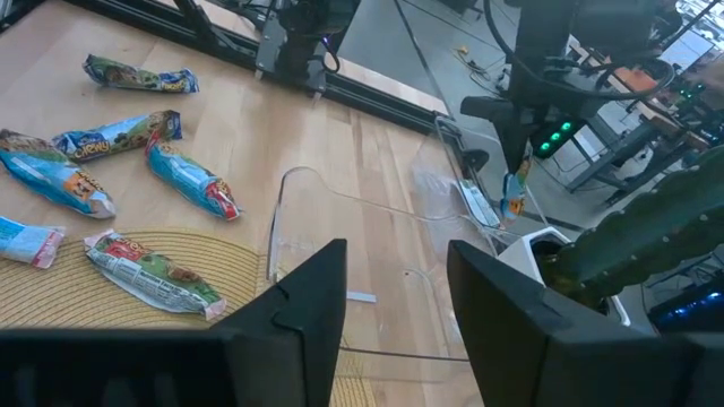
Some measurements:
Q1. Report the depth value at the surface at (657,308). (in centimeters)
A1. 249.1

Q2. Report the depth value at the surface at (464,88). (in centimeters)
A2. 370.7

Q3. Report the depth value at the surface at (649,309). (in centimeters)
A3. 257.6

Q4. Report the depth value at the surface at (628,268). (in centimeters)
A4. 33.1

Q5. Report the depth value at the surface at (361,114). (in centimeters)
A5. 69.8

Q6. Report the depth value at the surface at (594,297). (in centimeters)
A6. 37.2

